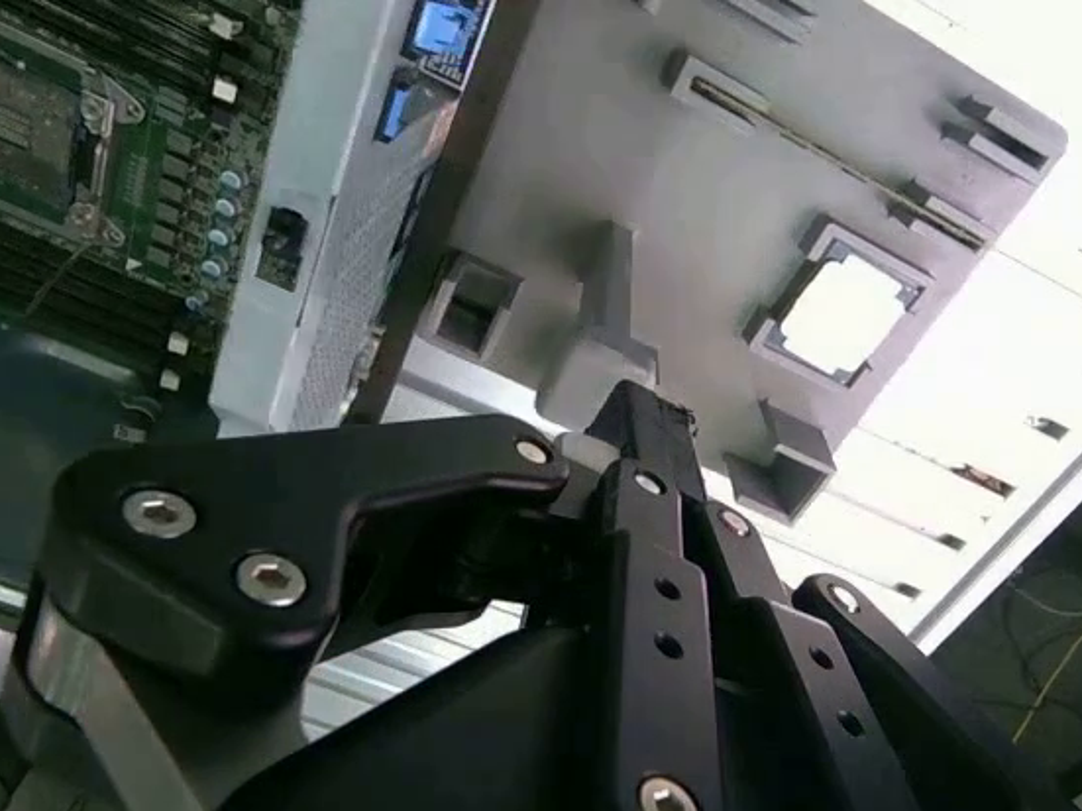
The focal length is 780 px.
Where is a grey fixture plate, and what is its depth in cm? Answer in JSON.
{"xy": [594, 142], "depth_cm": 32.2}
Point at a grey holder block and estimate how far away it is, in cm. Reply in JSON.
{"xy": [780, 489], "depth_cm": 38.8}
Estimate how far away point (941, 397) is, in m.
0.385
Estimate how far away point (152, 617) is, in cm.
6.6
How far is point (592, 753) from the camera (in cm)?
6.7
